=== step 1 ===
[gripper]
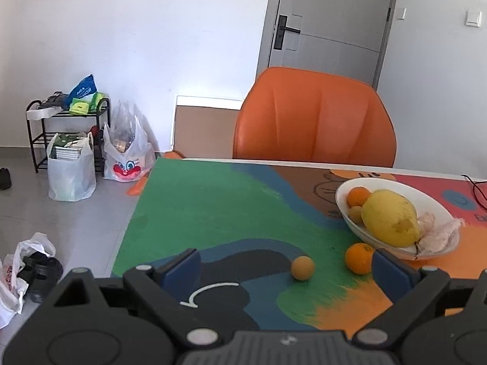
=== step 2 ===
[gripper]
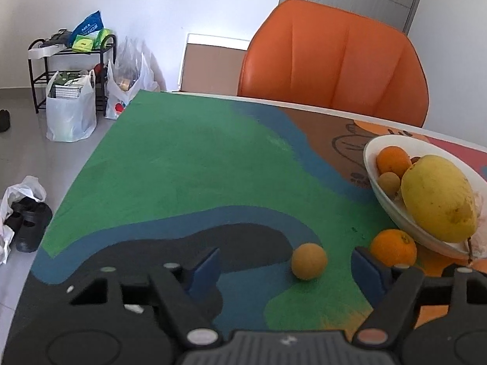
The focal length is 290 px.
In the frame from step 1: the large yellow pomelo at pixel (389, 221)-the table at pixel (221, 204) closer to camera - the large yellow pomelo
